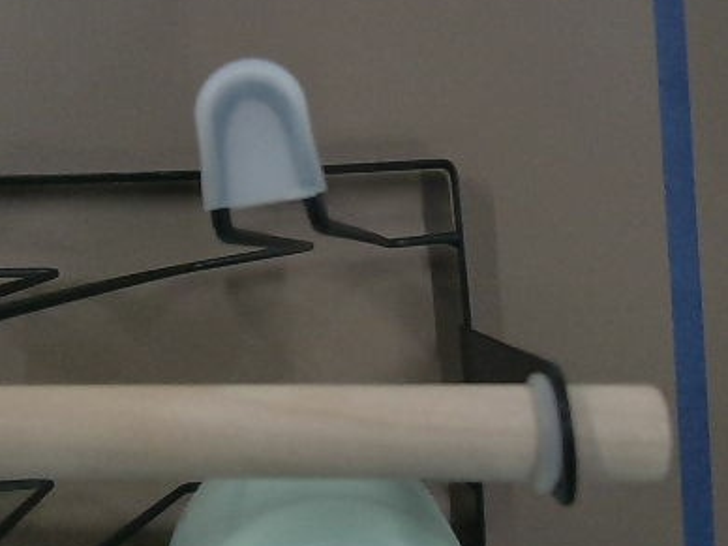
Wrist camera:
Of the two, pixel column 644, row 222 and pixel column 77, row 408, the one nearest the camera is pixel column 77, row 408.
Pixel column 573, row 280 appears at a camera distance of 30 centimeters.
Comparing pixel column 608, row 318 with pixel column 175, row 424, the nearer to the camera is pixel column 175, row 424.
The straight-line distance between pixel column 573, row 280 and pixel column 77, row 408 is 21 centimeters.
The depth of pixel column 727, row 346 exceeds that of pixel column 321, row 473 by 18 centimeters.
